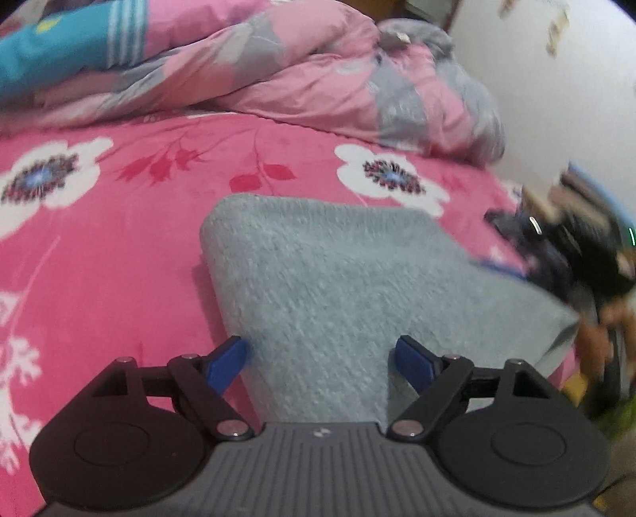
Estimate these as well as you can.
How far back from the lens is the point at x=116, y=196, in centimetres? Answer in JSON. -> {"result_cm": 27.3}
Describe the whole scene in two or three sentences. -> A grey piece of fabric lies on a bright pink bed cover printed with white flowers, with the black gripper's jaws at the bottom of the view. Behind it is a bundled pink and grey patterned cover, with a blue striped piece of fabric at the upper left. On the right is a blurry clutter of dark and coloured objects in front of a pale wall.
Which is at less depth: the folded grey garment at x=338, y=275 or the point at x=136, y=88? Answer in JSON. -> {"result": "folded grey garment at x=338, y=275"}
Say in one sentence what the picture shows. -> A black gripper with blue-tipped fingers is positioned at a grey cloth lying on a pink flowered bed.
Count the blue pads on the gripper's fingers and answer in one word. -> Two
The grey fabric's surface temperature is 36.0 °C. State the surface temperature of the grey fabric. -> 36.0 °C
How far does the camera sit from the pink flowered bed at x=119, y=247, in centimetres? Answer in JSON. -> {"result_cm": 22.5}
